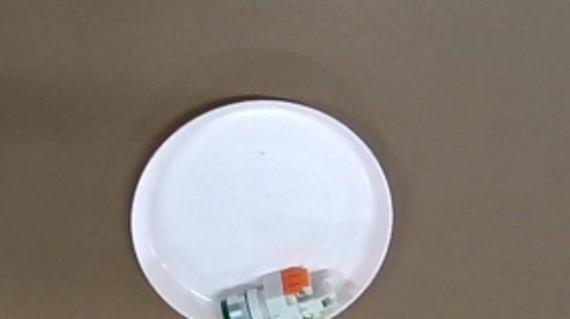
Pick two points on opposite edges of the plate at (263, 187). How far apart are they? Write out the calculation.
True size ≈ 18.5 cm
Edges: (131, 218), (392, 218)
Size in the image = 392 - 131 = 261 px
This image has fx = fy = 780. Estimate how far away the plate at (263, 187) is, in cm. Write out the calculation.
Depth = focal length * true size / size in the image = 780 * 18.5 / 261 = 55.3 cm
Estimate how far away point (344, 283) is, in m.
0.576
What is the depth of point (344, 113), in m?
0.536
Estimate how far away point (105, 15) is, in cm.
51.4
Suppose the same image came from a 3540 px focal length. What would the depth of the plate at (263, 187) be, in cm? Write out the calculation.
Depth = focal length * true size / size in the image = 3540 * 18.5 / 261 = 250.9 cm
